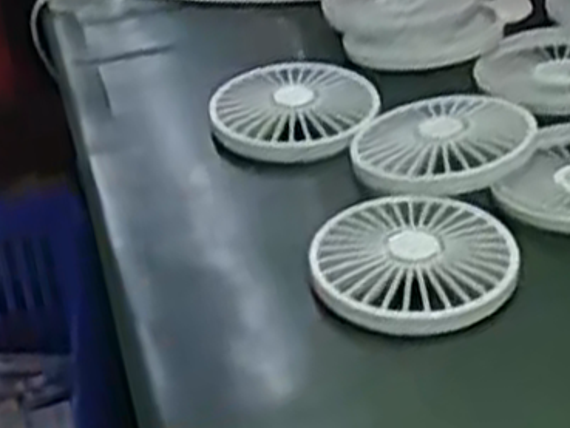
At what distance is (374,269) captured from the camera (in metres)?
0.496

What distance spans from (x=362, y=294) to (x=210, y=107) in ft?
0.617

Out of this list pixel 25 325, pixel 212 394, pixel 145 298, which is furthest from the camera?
pixel 25 325

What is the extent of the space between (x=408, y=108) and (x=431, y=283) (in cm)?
14.8

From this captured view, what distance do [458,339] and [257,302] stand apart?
0.280 feet

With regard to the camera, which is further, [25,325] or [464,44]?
[25,325]

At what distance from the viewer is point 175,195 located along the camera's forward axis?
579 mm

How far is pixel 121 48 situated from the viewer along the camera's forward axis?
0.727 metres

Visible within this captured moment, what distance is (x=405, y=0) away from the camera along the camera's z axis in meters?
0.713

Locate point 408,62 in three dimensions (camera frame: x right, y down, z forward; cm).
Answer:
(7.0, -8.6, 67.6)

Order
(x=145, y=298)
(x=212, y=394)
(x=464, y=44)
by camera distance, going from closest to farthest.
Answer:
(x=212, y=394) < (x=145, y=298) < (x=464, y=44)

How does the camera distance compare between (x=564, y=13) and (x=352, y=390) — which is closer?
(x=352, y=390)

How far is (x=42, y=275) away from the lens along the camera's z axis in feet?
4.044

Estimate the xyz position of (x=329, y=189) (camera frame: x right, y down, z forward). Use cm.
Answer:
(2.2, -1.2, 57.0)

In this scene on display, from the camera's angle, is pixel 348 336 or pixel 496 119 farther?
pixel 496 119

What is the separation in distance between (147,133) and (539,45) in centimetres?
23.3

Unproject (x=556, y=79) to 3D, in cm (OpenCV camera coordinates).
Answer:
(14.8, -7.3, 65.0)

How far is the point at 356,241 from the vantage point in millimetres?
517

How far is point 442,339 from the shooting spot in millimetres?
478

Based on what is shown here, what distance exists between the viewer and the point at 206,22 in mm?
748

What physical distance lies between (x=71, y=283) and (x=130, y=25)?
52.0 cm

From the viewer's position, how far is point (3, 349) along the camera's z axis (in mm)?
1261

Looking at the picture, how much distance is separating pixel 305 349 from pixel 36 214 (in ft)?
2.475
